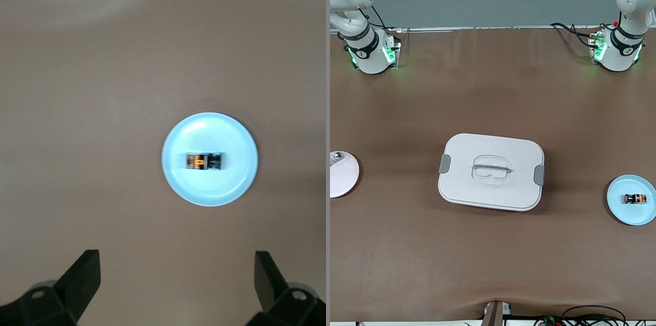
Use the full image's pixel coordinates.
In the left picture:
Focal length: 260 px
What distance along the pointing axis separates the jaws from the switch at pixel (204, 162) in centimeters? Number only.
34
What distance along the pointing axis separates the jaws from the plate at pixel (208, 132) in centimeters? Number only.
36
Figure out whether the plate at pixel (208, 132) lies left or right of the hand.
right
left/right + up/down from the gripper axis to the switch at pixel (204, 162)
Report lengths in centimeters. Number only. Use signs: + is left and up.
(-3, +4)
